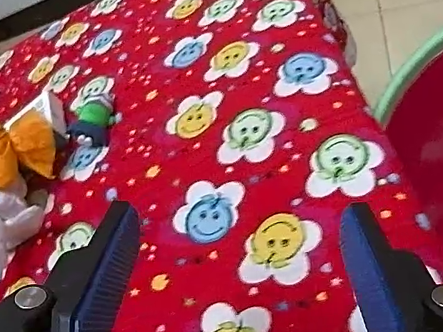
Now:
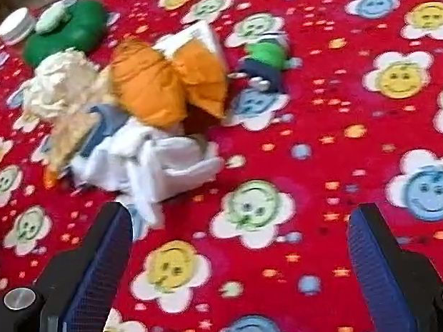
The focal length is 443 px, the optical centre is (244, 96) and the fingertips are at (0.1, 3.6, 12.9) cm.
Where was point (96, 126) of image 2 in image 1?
out of view
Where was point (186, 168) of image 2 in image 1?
[12, 219]
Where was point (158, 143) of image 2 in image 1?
out of view
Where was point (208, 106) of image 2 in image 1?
[39, 167]
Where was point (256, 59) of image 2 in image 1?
[83, 120]
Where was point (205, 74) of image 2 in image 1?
[35, 141]
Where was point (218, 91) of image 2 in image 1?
[49, 154]
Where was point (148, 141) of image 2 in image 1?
out of view
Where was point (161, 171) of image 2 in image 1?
[0, 224]
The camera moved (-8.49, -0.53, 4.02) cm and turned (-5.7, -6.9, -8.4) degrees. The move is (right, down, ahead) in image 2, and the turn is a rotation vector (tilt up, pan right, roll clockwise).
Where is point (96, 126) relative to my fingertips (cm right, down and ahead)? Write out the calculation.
In image 1: out of view, so can't triangulate
Depth: about 25.1 cm
Right of the camera: about -8.7 cm
Down from the camera: about 1.8 cm
Offset = (right, down, depth) - fingertips = (-8.7, 1.8, 25.1) - (0.1, 3.6, 12.9) = (-8.8, -1.8, 12.2) cm
Would the fingertips close on that exact spot? no
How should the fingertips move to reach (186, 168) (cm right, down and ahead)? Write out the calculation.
In image 1: (12, 219)
Lens distortion: too large to triangulate
Depth: about 20.6 cm
Right of the camera = (x - centre x) * depth / focal length = (186 - 244) * 20.6 / 443 = -2.7 cm
Down from the camera = (y - centre y) * depth / focal length = (168 - 96) * 20.6 / 443 = 3.3 cm
Offset = (right, down, depth) - fingertips = (-2.7, 3.3, 20.6) - (0.1, 3.6, 12.9) = (-2.8, -0.3, 7.7) cm
Would the fingertips close on that exact spot? no
